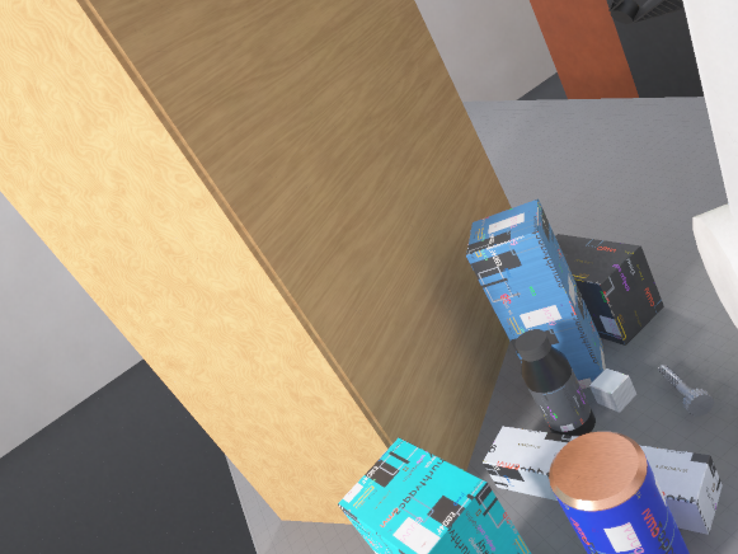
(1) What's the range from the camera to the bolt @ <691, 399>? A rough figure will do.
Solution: Roughly 553 millimeters.
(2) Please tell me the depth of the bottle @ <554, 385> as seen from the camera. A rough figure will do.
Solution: Roughly 578 millimeters.
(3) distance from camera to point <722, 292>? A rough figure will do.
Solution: Roughly 457 millimeters.
